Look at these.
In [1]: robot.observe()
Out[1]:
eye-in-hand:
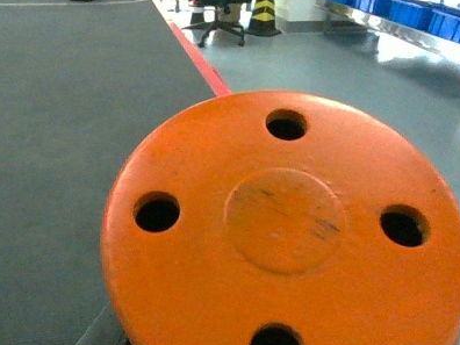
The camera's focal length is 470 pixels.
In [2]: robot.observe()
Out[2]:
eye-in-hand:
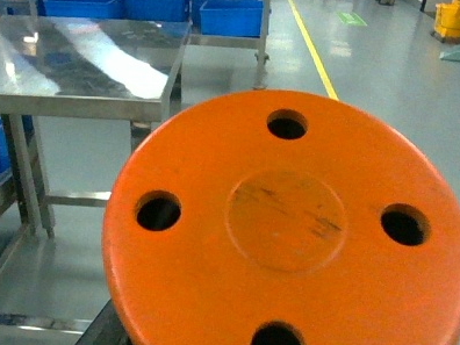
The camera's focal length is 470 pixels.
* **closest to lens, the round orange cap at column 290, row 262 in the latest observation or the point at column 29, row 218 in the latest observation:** The round orange cap at column 290, row 262 in the latest observation
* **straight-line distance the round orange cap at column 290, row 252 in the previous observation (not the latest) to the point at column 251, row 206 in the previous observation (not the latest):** 0.3 in
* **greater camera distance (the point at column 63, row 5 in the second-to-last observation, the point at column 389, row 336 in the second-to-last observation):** The point at column 63, row 5 in the second-to-last observation
